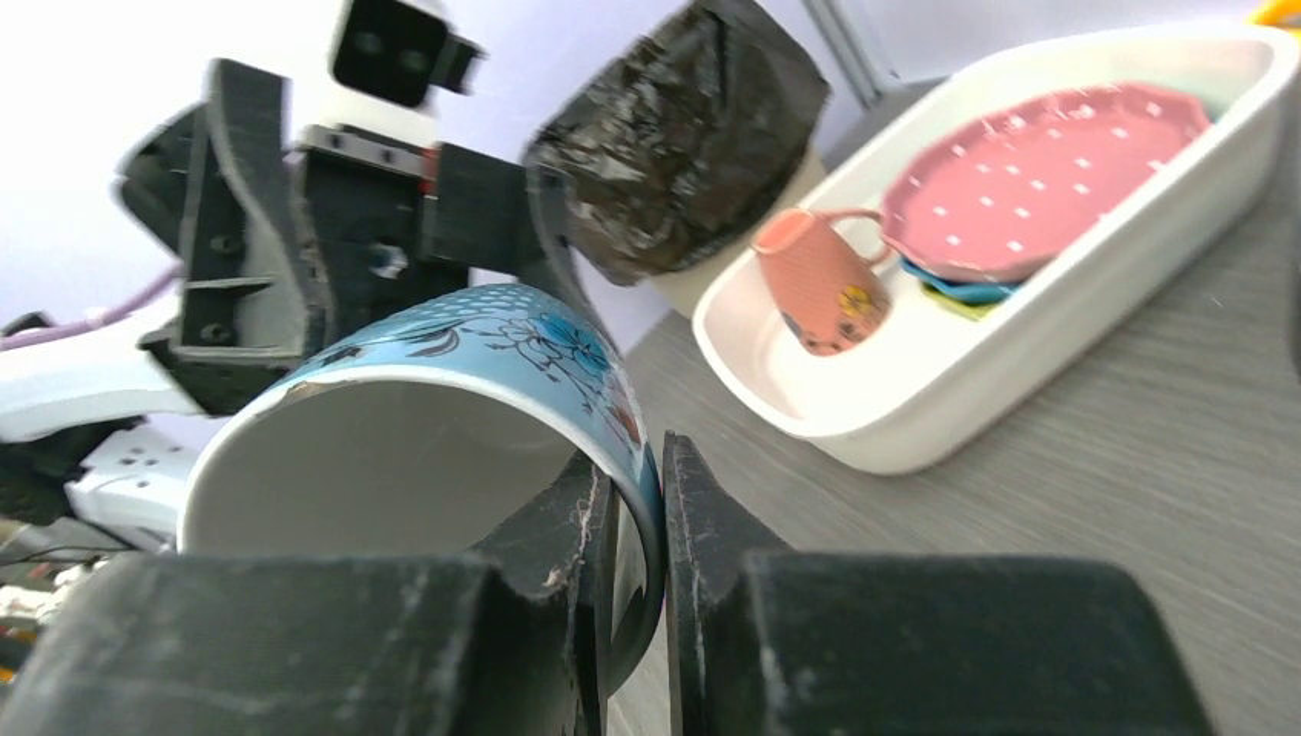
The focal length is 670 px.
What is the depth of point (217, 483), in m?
0.110
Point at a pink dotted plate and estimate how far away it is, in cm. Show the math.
Location: (1014, 184)
Edge pixels: (914, 263), (1142, 84)
Size in pixels = sqrt((1142 - 914)^2 + (263 - 84)^2) = 290 px
Actual size ≈ 19.3 cm
Depth = focal length * actual size / size in pixels = 670 * 19.3 / 290 = 44.6 cm
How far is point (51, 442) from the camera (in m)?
0.449
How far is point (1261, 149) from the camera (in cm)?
34.9
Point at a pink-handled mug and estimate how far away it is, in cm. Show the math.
Location: (824, 284)
Edge pixels: (807, 210), (860, 343)
Size in pixels = sqrt((860 - 807)^2 + (343 - 210)^2) = 143 px
Actual size ≈ 11.2 cm
Depth = focal length * actual size / size in pixels = 670 * 11.2 / 143 = 52.5 cm
